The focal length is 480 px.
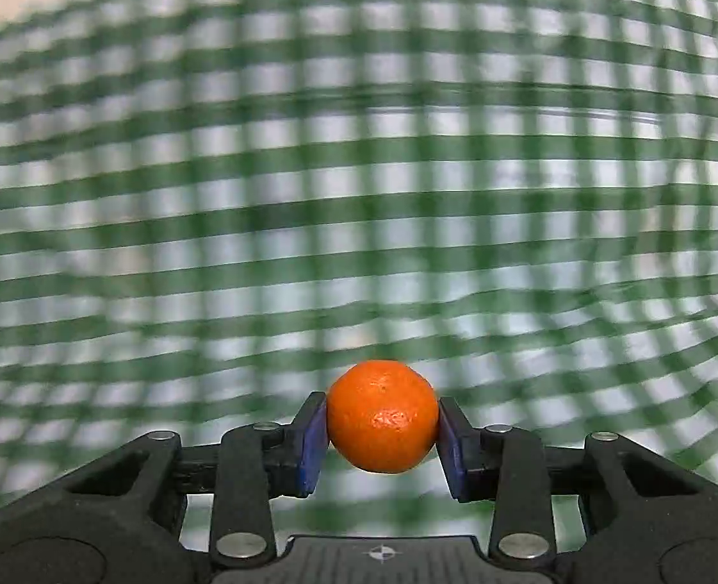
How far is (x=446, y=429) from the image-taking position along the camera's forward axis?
0.12m

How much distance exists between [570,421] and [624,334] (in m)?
0.14

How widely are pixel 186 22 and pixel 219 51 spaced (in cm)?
5.6

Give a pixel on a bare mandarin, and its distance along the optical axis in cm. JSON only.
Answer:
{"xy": [383, 416], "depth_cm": 12.4}

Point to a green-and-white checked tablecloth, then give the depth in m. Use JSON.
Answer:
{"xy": [388, 153], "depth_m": 0.483}

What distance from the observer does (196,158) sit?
1.582ft

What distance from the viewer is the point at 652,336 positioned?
0.43m

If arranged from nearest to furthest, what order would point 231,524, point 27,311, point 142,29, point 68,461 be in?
1. point 231,524
2. point 68,461
3. point 142,29
4. point 27,311

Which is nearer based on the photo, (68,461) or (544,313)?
(68,461)

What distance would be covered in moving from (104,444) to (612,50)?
66.6 cm

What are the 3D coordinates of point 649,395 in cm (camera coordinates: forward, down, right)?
(37.2, 9.5, 26.4)

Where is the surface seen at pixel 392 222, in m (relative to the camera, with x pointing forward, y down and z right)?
(0.498, -0.073, 0.035)

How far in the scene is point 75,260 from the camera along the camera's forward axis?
494 millimetres

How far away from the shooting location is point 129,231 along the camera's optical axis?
0.50m

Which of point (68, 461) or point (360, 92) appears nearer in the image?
point (68, 461)

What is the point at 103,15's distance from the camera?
1.433 feet

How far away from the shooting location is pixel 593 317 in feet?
1.51

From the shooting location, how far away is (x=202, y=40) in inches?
17.64

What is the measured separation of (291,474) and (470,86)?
46.7 cm
